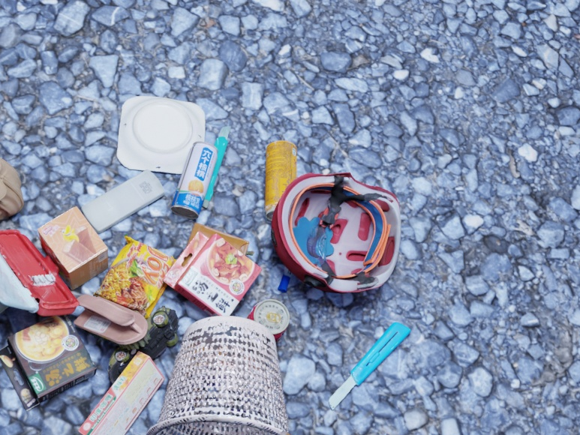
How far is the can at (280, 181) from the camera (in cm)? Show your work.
Opposite edges: (273, 141), (270, 221)
Actual span across the line of sight ≈ 14.8 cm
Span in the image = √((273 - 270)² + (221 - 141)²) = 80 px
Focal length ≈ 690 px
Depth = focal length · actual span / span in the image = 690 · 14.8 / 80 = 127.7 cm
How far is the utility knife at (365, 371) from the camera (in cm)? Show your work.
Opposite edges: (405, 325), (329, 405)
Actual span across the line of sight ≈ 19.3 cm
Span in the image = √((405 - 329)² + (405 - 325)²) = 110 px
Depth = focal length · actual span / span in the image = 690 · 19.3 / 110 = 121.1 cm
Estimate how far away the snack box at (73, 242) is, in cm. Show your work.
Opposite edges: (54, 218), (95, 276)
Actual span across the line of sight ≈ 12.0 cm
Span in the image = √((95 - 54)² + (276 - 218)²) = 71 px
Depth = focal length · actual span / span in the image = 690 · 12.0 / 71 = 116.6 cm
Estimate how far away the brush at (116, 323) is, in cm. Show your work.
Opposite edges: (77, 299), (148, 329)
Actual span across the line of sight ≈ 12.2 cm
Span in the image = √((148 - 77)² + (329 - 299)²) = 77 px
Depth = focal length · actual span / span in the image = 690 · 12.2 / 77 = 109.3 cm
